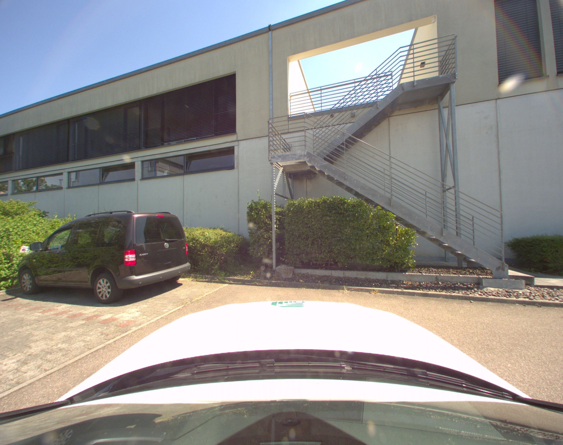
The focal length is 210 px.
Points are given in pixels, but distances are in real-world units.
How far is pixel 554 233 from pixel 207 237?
9759mm

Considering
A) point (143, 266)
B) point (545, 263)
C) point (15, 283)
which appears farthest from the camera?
point (15, 283)

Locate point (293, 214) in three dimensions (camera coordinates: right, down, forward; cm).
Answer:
(23, -19, 567)

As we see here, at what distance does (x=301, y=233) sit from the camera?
5.70 m

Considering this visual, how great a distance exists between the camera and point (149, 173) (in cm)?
1101

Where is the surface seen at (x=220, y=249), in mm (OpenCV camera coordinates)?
(-1891, 816, 6171)

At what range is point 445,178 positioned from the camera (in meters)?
6.56

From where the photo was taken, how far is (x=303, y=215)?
18.4 ft

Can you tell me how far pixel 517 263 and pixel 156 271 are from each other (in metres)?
9.27

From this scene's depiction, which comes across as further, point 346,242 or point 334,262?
point 334,262

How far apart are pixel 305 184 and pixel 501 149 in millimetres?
5918

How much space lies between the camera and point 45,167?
13.0m

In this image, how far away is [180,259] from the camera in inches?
193

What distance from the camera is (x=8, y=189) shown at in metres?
15.8

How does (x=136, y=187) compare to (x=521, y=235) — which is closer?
(x=521, y=235)

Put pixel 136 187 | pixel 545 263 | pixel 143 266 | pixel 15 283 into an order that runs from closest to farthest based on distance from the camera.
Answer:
1. pixel 143 266
2. pixel 545 263
3. pixel 15 283
4. pixel 136 187

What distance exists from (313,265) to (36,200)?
1801 cm

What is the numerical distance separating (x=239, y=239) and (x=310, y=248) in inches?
99.6

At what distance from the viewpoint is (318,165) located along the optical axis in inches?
218

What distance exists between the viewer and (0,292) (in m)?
5.12

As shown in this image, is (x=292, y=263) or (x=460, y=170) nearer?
(x=292, y=263)

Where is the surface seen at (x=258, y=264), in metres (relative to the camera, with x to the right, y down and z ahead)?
(-0.84, 1.34, 6.61)

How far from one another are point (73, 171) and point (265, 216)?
44.1 ft
